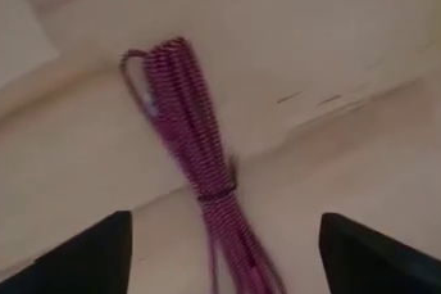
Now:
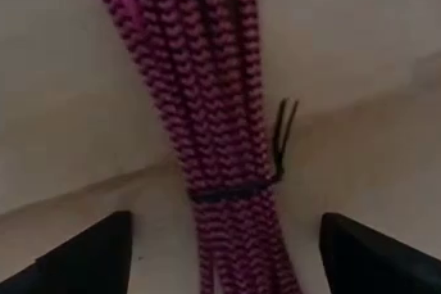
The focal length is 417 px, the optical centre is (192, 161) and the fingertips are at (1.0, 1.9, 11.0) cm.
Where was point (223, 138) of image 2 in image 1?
[206, 170]
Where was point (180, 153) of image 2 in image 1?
[188, 179]
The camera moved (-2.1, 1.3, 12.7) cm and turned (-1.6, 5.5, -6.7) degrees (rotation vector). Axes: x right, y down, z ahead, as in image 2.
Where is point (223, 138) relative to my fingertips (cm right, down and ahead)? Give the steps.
Same point in image 1: (206, 170)
Lens distortion: small
Corrected for the turn = (206, 170) rotated by (1.6, -5.5, 6.7) degrees = (166, 158)
Parallax in x = 166 - 223 = -57 px
Pixels from centre = 166 - 192 = -26 px
Depth = (focal length × move right - pixels from centre × move ahead) / parallax = (417 × (-2.1) - (-26) × 12.7) / (-57) = (-875.7 - (-330.2)) / (-57) = -545.5 / (-57) = 9.6 cm
Right of the camera = (x - centre x) × depth / focal length = (223 - 192) × 9.6 / 417 = 0.7 cm
Down from the camera = (y - centre y) × depth / focal length = (138 - 161) × 9.6 / 417 = -0.5 cm
From the fingertips = (right, down, depth) - fingertips = (0.7, -0.5, 9.6) - (1.0, 1.9, 11.0) = (-0.3, -2.4, -1.4) cm
Between the fingers? no
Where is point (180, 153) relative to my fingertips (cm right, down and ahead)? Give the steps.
Same point in image 1: (188, 179)
Lens distortion: small
Corrected for the turn = (188, 179) rotated by (1.6, -5.5, 6.7) degrees = (147, 164)
Parallax in x = 147 - 180 = -33 px
Pixels from centre = 147 - 192 = -45 px
Depth = (focal length × move right - pixels from centre × move ahead) / parallax = (417 × (-2.1) - (-45) × 12.7) / (-33) = (-875.7 - (-571.5)) / (-33) = -304.2 / (-33) = 9.2 cm
Right of the camera = (x - centre x) × depth / focal length = (180 - 192) × 9.2 / 417 = -0.3 cm
Down from the camera = (y - centre y) × depth / focal length = (153 - 161) × 9.2 / 417 = -0.2 cm
From the fingertips = (right, down, depth) - fingertips = (-0.3, -0.2, 9.2) - (1.0, 1.9, 11.0) = (-1.3, -2.1, -1.8) cm
Between the fingers? no
